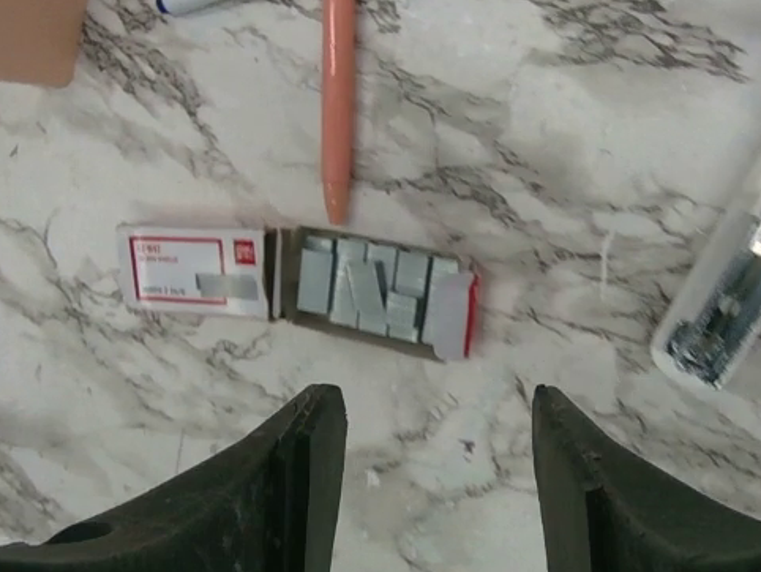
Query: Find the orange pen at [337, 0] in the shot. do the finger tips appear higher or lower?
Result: lower
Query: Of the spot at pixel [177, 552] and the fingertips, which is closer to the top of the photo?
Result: the fingertips
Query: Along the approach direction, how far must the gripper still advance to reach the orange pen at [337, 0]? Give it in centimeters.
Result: approx. 16.2 centimeters
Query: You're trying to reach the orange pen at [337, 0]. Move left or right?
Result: left
